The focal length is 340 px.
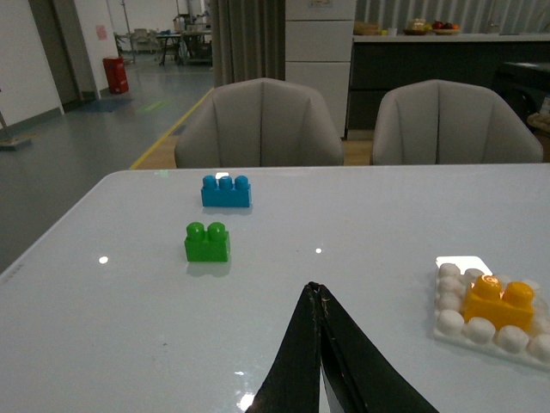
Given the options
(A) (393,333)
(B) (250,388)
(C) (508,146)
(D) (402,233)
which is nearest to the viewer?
(B) (250,388)

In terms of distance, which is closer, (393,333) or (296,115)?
(393,333)

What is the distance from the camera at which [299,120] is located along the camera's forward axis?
3.351 feet

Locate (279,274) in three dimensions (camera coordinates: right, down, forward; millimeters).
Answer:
(7, 94, 515)

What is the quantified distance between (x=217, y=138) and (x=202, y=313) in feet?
2.318

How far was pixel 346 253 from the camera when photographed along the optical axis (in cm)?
56.1

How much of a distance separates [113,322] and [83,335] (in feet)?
0.116

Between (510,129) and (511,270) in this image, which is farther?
(510,129)

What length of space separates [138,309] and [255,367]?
18.6cm

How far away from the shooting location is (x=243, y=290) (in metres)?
0.487

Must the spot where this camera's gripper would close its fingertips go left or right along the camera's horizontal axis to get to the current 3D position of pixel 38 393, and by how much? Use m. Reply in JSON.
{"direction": "left", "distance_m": 0.260}

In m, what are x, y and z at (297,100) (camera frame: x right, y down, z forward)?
(0.068, -0.331, 1.018)

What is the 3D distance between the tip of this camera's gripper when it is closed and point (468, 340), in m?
0.379

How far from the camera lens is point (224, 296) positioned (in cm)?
47.6

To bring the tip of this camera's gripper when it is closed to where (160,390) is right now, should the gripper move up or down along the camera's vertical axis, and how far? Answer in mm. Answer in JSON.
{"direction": "down", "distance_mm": 167}

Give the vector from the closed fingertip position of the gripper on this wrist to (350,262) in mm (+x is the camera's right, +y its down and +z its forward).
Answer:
(109, 58, 437)

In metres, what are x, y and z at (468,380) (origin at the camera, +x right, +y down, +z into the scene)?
(0.205, 0.178, 0.359)

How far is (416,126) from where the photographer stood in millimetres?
1017

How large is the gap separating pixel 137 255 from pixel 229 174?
0.355 meters

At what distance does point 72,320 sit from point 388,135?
0.870 meters

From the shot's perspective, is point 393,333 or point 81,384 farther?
point 393,333

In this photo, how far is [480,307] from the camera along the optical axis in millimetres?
393

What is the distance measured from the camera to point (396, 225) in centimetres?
62.9

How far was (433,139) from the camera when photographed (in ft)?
3.361

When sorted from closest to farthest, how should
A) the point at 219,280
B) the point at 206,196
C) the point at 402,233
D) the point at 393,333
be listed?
the point at 393,333
the point at 219,280
the point at 402,233
the point at 206,196

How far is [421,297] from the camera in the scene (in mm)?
467

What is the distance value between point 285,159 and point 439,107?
0.487 m
